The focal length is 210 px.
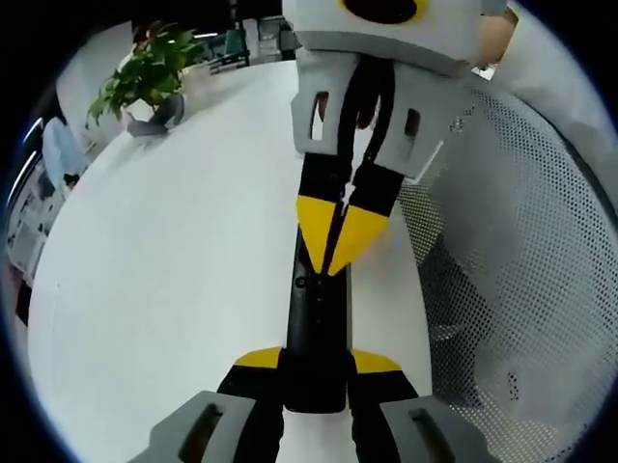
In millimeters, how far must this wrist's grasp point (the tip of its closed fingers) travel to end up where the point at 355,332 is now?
32

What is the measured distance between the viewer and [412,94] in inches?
2.78

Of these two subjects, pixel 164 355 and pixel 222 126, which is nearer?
pixel 164 355

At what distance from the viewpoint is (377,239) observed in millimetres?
174

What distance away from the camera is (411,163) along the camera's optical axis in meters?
0.089

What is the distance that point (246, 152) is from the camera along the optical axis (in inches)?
9.76

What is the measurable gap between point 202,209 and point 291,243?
0.113 meters

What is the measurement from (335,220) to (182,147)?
0.350 meters

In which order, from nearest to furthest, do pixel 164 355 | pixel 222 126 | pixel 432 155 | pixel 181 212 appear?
pixel 432 155 → pixel 164 355 → pixel 181 212 → pixel 222 126

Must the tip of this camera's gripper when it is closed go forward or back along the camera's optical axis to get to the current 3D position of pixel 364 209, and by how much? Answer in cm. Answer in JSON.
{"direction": "back", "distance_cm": 2.0}

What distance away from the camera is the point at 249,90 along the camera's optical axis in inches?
17.54

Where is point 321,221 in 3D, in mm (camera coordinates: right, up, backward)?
(1, 14, -112)

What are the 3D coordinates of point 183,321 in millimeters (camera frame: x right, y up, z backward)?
(-112, -63, -134)

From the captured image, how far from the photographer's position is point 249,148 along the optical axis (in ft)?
0.835

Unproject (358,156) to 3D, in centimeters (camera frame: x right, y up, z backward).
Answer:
(4.9, 11.0, -23.1)

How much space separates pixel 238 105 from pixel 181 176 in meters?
0.267

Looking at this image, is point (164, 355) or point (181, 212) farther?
point (181, 212)

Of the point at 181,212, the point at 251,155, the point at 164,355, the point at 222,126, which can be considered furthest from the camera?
the point at 222,126

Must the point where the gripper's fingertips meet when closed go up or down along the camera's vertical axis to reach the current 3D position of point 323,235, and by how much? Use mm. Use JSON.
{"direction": "up", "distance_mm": 56}

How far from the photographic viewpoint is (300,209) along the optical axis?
0.368ft

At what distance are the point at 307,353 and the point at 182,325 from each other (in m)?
0.107

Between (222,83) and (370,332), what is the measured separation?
972 millimetres

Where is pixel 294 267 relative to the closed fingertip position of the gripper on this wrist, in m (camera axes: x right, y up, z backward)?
(-0.017, 0.034, -0.030)

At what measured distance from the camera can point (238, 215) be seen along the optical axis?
0.622 feet

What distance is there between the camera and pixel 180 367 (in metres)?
0.114

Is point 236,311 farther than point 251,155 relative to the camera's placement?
No

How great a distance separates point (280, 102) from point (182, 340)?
17.74 inches
